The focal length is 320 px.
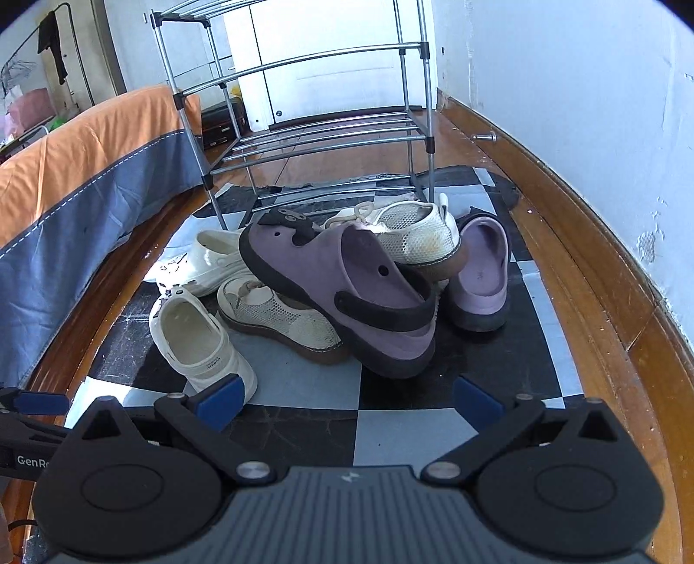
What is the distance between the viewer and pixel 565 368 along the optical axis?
0.373m

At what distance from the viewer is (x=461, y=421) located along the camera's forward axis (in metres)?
0.355

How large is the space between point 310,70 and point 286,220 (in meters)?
1.500

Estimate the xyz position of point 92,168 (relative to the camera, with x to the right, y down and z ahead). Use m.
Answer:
(-0.567, -0.287, 0.500)

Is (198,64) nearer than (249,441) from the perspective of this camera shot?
No

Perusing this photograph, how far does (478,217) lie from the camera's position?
1.573 ft

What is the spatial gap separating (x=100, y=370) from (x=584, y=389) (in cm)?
82.9

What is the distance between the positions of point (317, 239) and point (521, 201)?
608 millimetres

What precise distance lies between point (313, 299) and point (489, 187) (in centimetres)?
58.6

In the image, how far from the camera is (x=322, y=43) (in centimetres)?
128.7

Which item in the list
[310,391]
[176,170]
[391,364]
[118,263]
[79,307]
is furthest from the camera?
[176,170]

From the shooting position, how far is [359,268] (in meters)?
0.360

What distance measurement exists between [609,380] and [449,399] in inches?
10.15

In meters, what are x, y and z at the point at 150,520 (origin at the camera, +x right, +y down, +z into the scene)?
(-0.033, 0.037, 0.036)

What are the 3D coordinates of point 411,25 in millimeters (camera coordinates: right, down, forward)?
(328, -1401, 1180)

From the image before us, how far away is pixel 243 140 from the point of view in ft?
2.284

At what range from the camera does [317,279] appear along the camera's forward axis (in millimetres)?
337

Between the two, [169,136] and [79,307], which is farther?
[169,136]

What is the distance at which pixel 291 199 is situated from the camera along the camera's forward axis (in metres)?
0.817

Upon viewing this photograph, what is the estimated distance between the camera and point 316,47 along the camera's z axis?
130.0cm

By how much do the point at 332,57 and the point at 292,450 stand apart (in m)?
1.730

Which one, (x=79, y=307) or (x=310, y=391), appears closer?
(x=310, y=391)

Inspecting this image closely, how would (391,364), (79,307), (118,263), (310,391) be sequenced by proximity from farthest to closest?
(118,263) → (79,307) → (310,391) → (391,364)
